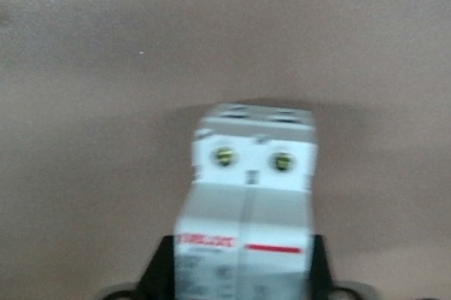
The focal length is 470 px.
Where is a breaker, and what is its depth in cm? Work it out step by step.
Pixel: (242, 229)
Edges: (175, 237), (311, 242)
Size in pixels = sqrt((311 - 175)^2 + (242 - 237)^2) = 136 px
Actual size: about 3.6 cm
Distance from the camera = focal length * actual size / size in pixels = 470 * 3.6 / 136 = 12.4 cm
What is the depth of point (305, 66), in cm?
17.3
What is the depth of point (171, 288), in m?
0.135
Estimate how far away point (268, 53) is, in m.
0.173
